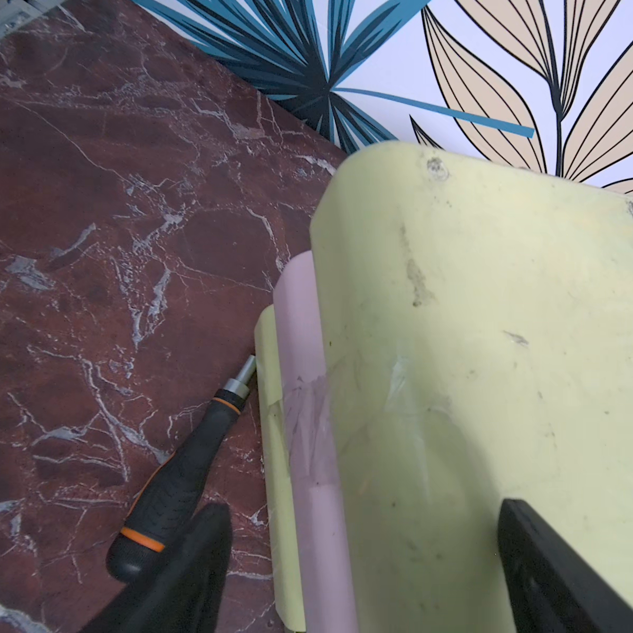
### Left or right of the claw is the black screwdriver located at column 180, row 481?
left

### Determine if the end effector, advanced 40 mm along its pointing direction, would still be short of the black screwdriver located at column 180, row 481. (Y/N)
Y

